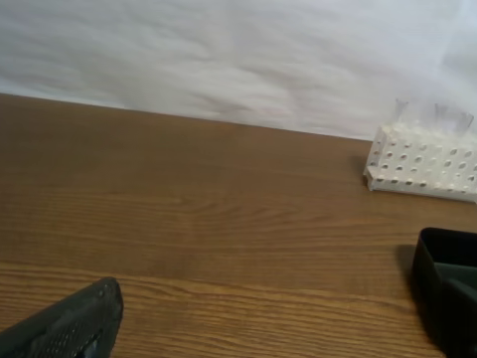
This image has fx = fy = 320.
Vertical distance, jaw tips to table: 16.9 centimetres
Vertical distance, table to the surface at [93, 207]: 0.0 centimetres
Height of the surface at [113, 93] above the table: 2.8 centimetres
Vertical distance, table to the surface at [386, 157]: 5.2 centimetres
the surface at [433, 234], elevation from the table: 4.2 centimetres
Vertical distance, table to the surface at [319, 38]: 17.4 centimetres
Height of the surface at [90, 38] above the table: 12.2 centimetres
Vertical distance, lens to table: 25.0 centimetres
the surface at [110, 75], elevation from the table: 6.1 centimetres
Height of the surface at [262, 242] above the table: 0.0 centimetres
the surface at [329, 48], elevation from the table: 16.0 centimetres
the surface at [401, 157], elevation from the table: 5.6 centimetres
